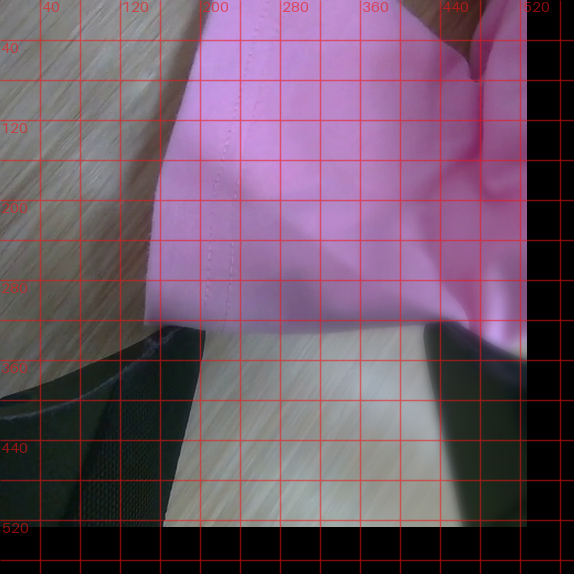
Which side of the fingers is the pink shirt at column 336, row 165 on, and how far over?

Right by 0.3in

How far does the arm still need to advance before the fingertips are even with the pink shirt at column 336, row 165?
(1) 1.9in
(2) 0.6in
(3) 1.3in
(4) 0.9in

1

